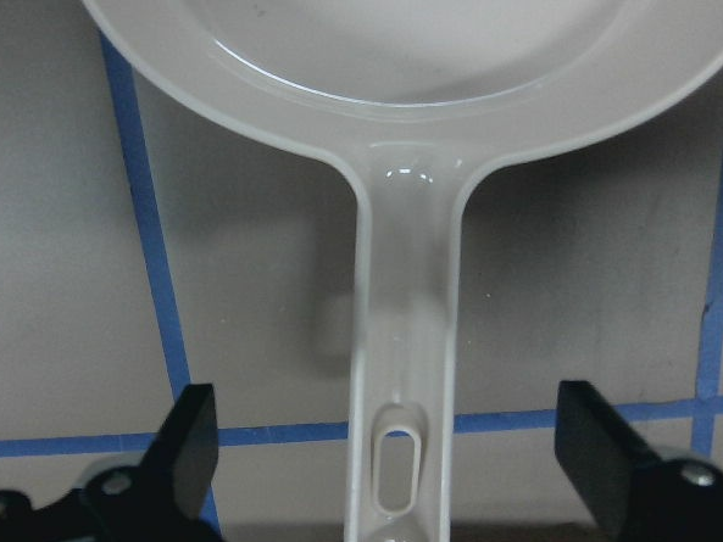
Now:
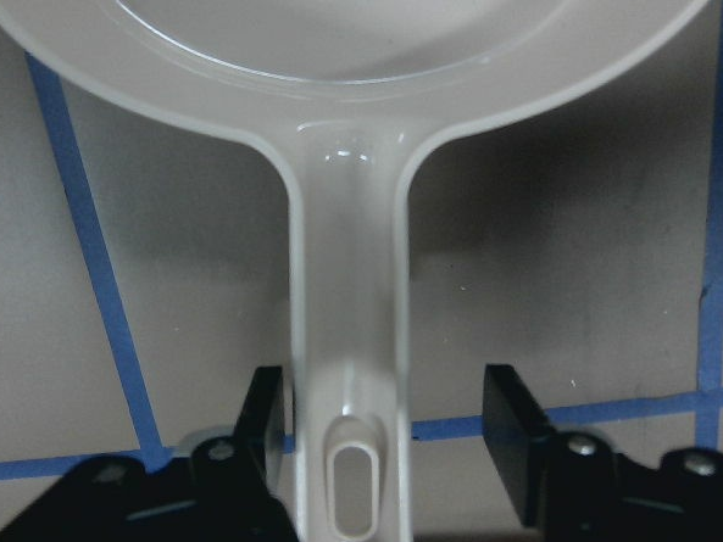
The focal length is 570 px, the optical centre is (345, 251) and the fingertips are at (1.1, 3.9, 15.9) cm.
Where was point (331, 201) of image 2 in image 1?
[389, 213]
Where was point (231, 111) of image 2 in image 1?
[306, 129]
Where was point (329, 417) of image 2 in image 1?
[378, 403]
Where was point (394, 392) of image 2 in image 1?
[441, 386]
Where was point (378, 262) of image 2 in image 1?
[432, 271]
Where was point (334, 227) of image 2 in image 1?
[391, 236]
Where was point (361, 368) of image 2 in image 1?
[409, 362]
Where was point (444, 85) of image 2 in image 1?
[489, 111]
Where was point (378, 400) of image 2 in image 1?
[423, 391]
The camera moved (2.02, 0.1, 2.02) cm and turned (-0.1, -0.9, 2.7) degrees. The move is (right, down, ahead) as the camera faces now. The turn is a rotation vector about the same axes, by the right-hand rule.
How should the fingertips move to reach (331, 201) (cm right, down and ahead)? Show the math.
In image 1: (389, 213)
Lens distortion: small
Without the rotation = (389, 213) rotated by (0.1, 0.9, -2.7) degrees = (396, 210)
Disparity in x = 396 - 331 = 65 px
Pixels from centre = 396 - 345 = 51 px
Depth = (focal length × move right - pixels from centre × move ahead) / disparity = (570 × 2.02 - 51 × 2.02) / 65 = (1151.4 - 103.02) / 65 = 1048.38 / 65 = 16.1 cm
Right of the camera = (x - centre x) × depth / focal length = (331 - 345) × 16.1 / 570 = -0.4 cm
Down from the camera = (y - centre y) × depth / focal length = (201 - 251) × 16.1 / 570 = -1.4 cm
Offset = (right, down, depth) - fingertips = (-0.4, -1.4, 16.1) - (1.1, 3.9, 15.9) = (-1.5, -5.3, 0.2) cm
Between the fingers? no
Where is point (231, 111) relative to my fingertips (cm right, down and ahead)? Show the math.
In image 1: (306, 129)
Lens distortion: small
Without the rotation = (306, 129) rotated by (0.1, 0.9, -2.7) degrees = (309, 130)
Disparity in x = 309 - 231 = 78 px
Pixels from centre = 309 - 345 = -36 px
Depth = (focal length × move right - pixels from centre × move ahead) / disparity = (570 × 2.02 - (-36) × 2.02) / 78 = (1151.4 - (-72.72)) / 78 = 1224.12 / 78 = 15.7 cm
Right of the camera = (x - centre x) × depth / focal length = (231 - 345) × 15.7 / 570 = -3.1 cm
Down from the camera = (y - centre y) × depth / focal length = (111 - 251) × 15.7 / 570 = -3.9 cm
Offset = (right, down, depth) - fingertips = (-3.1, -3.9, 15.7) - (1.1, 3.9, 15.9) = (-4.2, -7.8, -0.2) cm
Between the fingers? no
